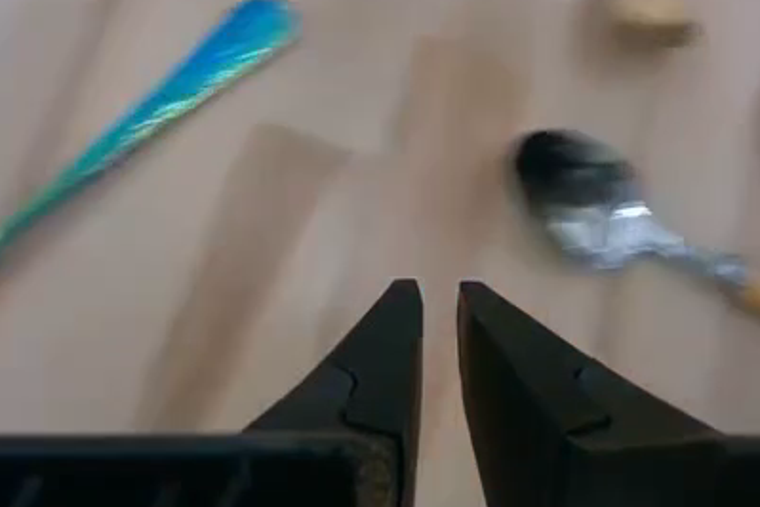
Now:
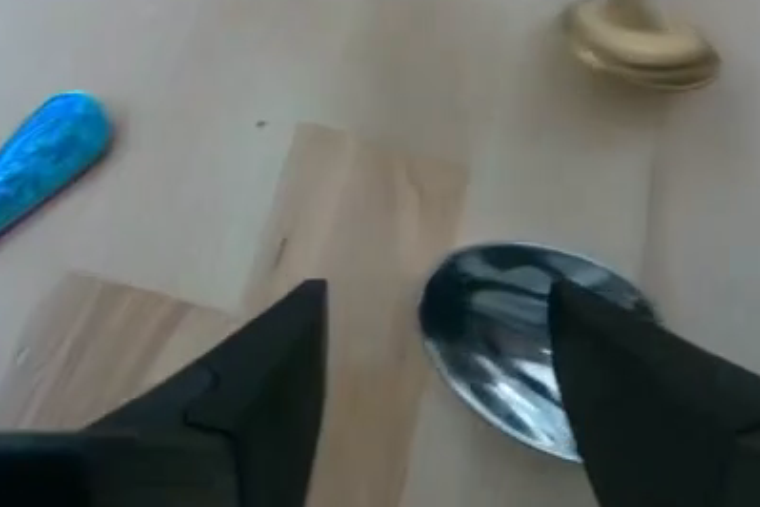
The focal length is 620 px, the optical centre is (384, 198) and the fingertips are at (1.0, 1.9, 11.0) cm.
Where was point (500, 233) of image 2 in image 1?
[554, 123]
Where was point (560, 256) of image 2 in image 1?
[594, 141]
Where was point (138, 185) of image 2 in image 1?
[311, 65]
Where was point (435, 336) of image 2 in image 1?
[527, 178]
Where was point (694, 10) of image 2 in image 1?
out of view
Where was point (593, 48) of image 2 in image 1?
[621, 11]
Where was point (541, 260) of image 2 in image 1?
[584, 141]
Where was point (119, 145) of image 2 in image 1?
[296, 35]
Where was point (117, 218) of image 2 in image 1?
[297, 87]
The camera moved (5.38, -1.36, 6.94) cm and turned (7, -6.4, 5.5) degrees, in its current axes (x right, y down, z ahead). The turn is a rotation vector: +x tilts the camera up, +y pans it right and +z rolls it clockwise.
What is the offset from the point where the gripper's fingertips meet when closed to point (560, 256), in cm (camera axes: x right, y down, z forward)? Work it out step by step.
Match in image 1: (594, 141)
Lens distortion: small
Corrected for the turn = (594, 141) rotated by (-7, 6.4, -5.5) degrees = (670, 192)
Parallax in x = 670 - 560 = 110 px
Pixels from centre = 670 - 384 = 286 px
Depth = (focal length * move right - pixels from centre * move ahead) / parallax = (620 * 5.38 - 286 * 6.94) / 110 = (3335.6 - 1984.84) / 110 = 1350.76 / 110 = 12.3 cm
Right of the camera = (x - centre x) * depth / focal length = (560 - 384) * 12.3 / 620 = 3.5 cm
Down from the camera = (y - centre y) * depth / focal length = (256 - 198) * 12.3 / 620 = 1.2 cm
Offset = (right, down, depth) - fingertips = (3.5, 1.2, 12.3) - (1.0, 1.9, 11.0) = (2.5, -0.7, 1.3) cm
Between the fingers? no
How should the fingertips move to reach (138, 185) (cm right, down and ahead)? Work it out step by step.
Match in image 1: (311, 65)
Lens distortion: small
Corrected for the turn = (311, 65) rotated by (-7, 6.4, -5.5) degrees = (373, 147)
Parallax in x = 373 - 138 = 235 px
Pixels from centre = 373 - 384 = -11 px
Depth = (focal length * move right - pixels from centre * move ahead) / parallax = (620 * 5.38 - (-11) * 6.94) / 235 = (3335.6 - (-76.34)) / 235 = 3411.94 / 235 = 14.5 cm
Right of the camera = (x - centre x) * depth / focal length = (138 - 384) * 14.5 / 620 = -5.8 cm
Down from the camera = (y - centre y) * depth / focal length = (185 - 198) * 14.5 / 620 = -0.3 cm
Offset = (right, down, depth) - fingertips = (-5.8, -0.3, 14.5) - (1.0, 1.9, 11.0) = (-6.8, -2.2, 3.5) cm
Between the fingers? no
